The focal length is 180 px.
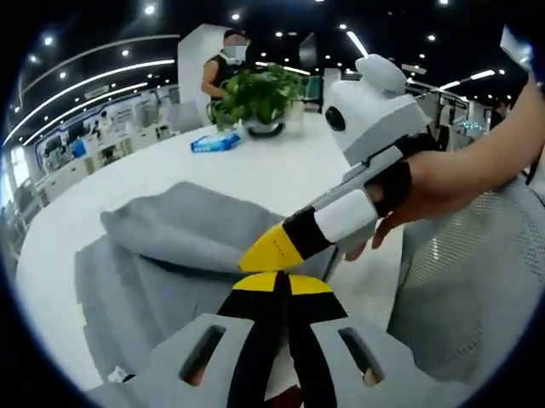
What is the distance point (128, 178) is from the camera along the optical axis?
434 mm

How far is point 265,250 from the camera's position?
10.9 cm

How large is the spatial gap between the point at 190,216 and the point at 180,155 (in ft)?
1.454

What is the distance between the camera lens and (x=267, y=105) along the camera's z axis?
0.572 metres

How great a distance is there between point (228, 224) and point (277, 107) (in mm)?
525

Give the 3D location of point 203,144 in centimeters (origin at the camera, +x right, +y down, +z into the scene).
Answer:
(-26.9, -18.9, 58.0)

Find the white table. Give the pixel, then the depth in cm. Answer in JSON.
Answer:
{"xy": [272, 171], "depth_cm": 41.7}

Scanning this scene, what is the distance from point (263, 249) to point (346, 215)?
0.177ft

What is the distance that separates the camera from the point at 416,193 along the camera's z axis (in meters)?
0.111

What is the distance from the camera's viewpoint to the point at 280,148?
57.4 centimetres

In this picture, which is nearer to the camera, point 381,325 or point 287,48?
point 381,325

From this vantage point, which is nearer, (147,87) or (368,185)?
(368,185)

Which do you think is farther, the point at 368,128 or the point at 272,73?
the point at 272,73

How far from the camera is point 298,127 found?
0.733m

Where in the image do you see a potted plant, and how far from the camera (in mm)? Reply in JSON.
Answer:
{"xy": [255, 98], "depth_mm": 580}

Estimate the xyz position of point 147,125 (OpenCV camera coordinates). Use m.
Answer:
(-2.311, -1.285, 2.358)

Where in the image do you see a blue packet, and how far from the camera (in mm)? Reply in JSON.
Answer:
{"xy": [215, 143], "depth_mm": 572}

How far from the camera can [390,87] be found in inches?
3.72

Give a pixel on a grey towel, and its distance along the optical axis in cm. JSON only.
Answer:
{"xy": [162, 254], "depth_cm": 15.7}

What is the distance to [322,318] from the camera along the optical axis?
2.41 inches

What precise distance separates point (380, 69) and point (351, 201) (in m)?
0.103
